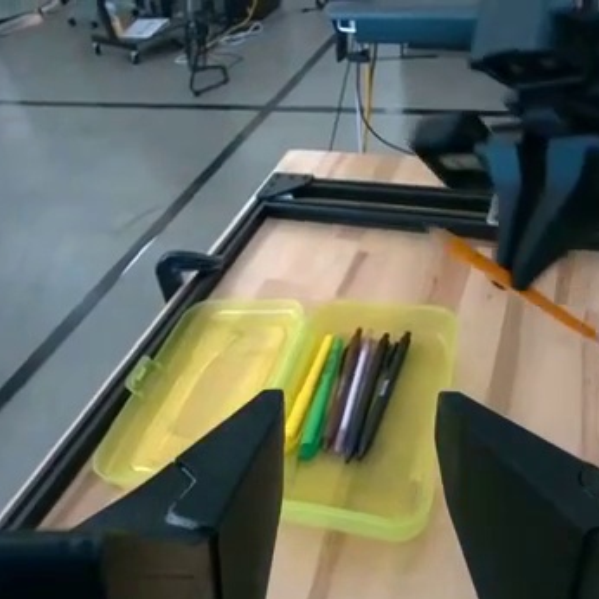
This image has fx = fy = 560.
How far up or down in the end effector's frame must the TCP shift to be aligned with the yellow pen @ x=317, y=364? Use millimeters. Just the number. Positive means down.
164
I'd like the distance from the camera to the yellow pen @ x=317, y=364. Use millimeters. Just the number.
522
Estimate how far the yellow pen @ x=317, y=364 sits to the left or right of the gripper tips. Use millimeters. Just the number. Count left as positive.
4
